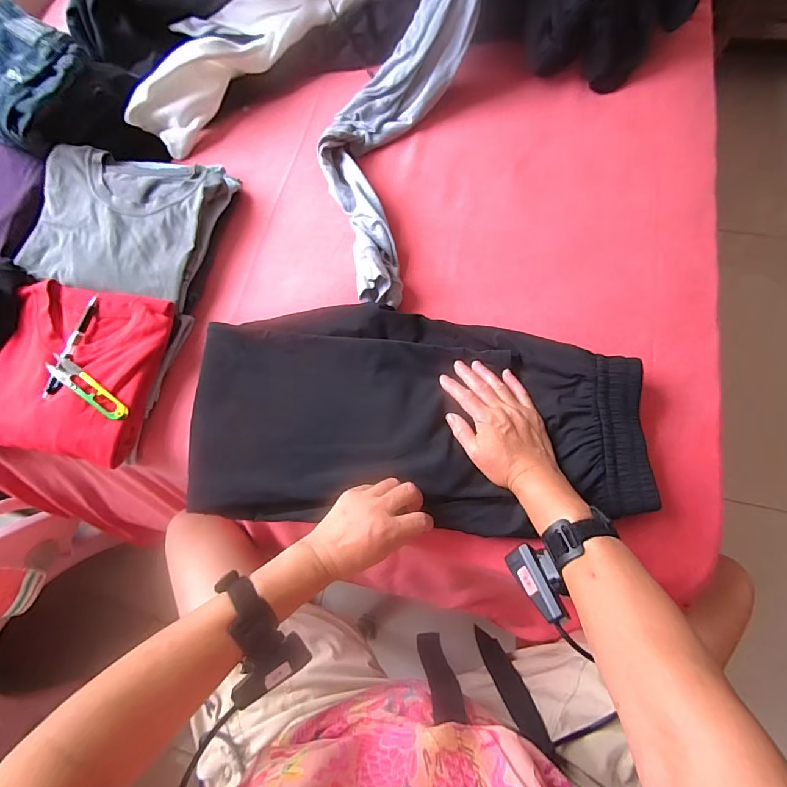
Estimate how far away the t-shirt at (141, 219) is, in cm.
61.0
